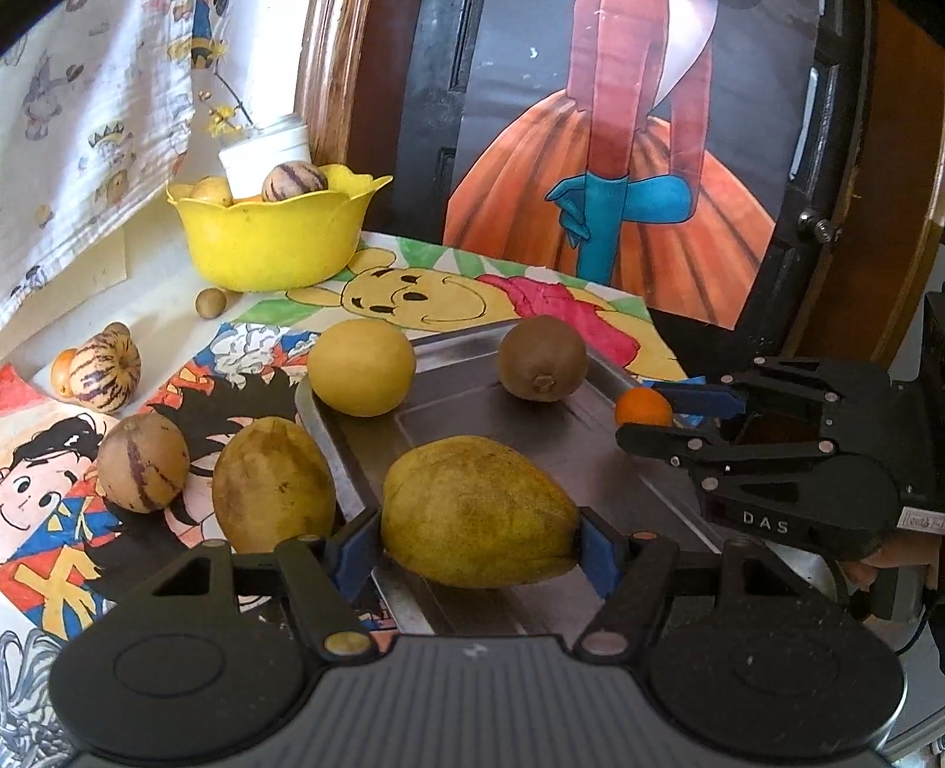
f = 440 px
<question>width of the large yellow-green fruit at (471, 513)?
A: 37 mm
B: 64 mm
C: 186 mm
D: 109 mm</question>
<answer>B</answer>
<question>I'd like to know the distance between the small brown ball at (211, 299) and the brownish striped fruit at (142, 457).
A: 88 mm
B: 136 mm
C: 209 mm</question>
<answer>C</answer>
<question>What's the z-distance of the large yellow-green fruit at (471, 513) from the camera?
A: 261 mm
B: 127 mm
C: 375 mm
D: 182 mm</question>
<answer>B</answer>
